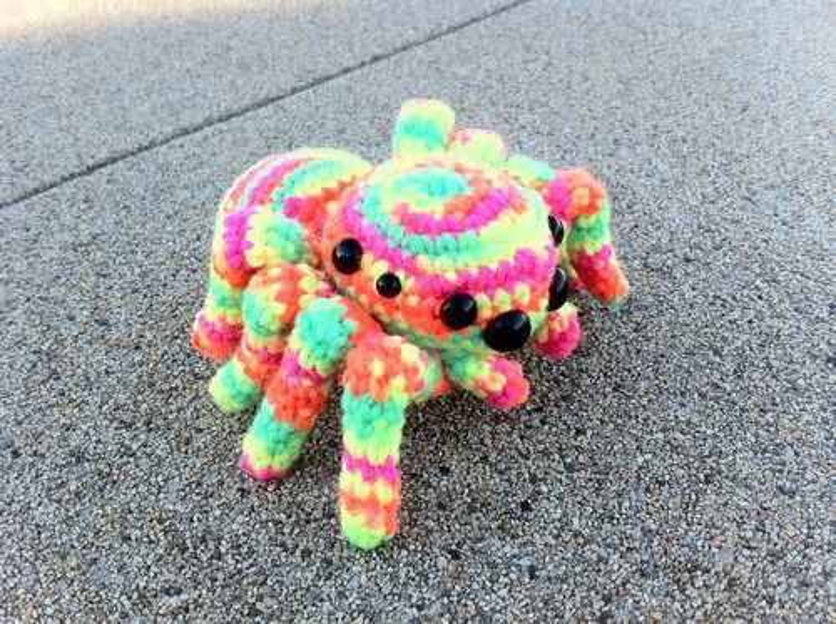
- Find the true width of the spider head located at (445, 253). (Unit: millimetres) Format: JSON
- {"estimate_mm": 78}
- Could you tell me the width of the crocheted spider toy located at (393, 291) in millimetres? Format: JSON
- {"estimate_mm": 146}
- The front spider leg located at (378, 430) width in millimetres? Format: JSON
- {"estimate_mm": 19}
